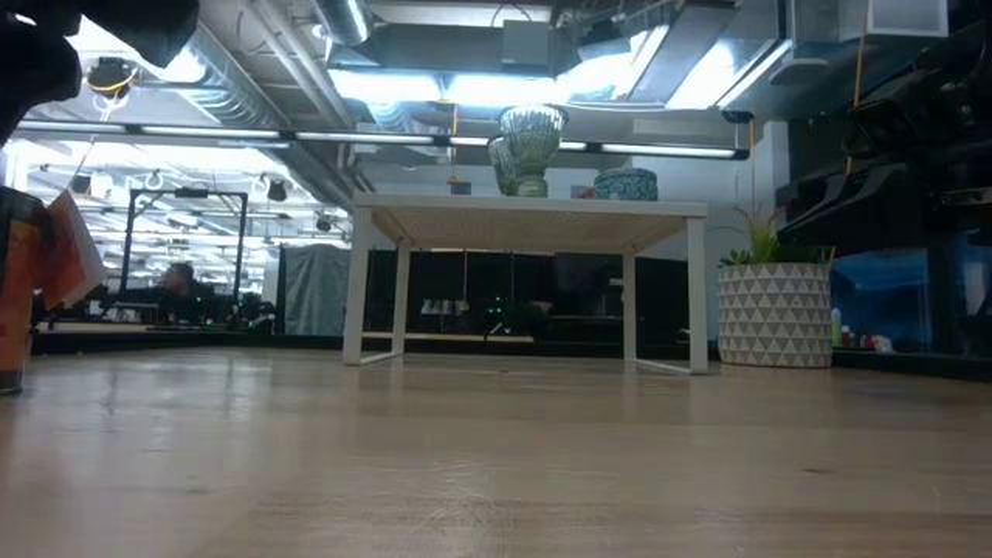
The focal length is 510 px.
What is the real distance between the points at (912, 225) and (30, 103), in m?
0.550
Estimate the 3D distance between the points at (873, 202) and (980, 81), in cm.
9.3
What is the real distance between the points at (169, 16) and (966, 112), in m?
0.479
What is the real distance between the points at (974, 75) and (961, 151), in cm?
7.1
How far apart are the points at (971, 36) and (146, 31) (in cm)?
53.3
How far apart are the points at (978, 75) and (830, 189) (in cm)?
10.6
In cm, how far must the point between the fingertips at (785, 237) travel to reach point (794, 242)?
1.1
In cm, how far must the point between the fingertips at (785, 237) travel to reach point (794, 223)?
1.6
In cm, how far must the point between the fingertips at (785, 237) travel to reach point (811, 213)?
3.1
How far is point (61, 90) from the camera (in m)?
0.298
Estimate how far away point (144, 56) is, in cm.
29.6
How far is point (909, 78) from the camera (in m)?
0.346
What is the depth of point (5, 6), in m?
0.207
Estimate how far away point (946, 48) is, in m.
0.371
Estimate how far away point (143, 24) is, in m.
0.267
